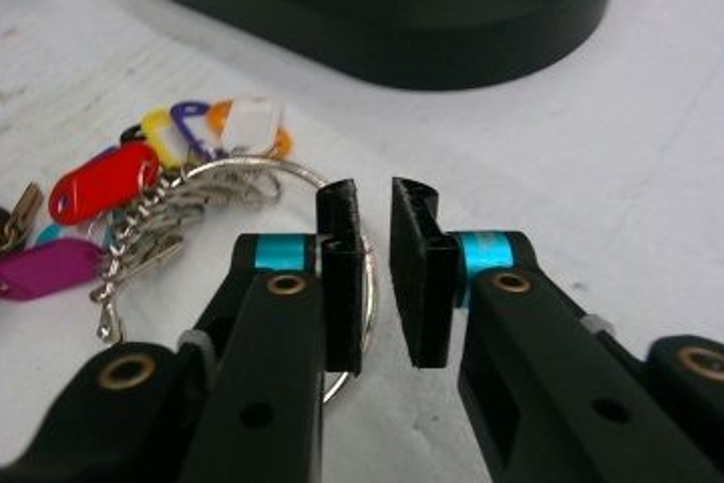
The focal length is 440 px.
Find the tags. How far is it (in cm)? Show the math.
Position in the image: (101, 182)
Endpoints: (48, 211), (156, 157)
Span in pixels = sqrt((156 - 48)^2 + (211 - 157)^2) = 121 px
Physical span ≈ 4.4 cm
Distance from the camera = focal length * physical span / span in pixels = 440 * 4.4 / 121 = 16.0 cm
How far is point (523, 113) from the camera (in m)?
0.171
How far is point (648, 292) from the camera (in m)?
0.126
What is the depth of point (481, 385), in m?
0.074
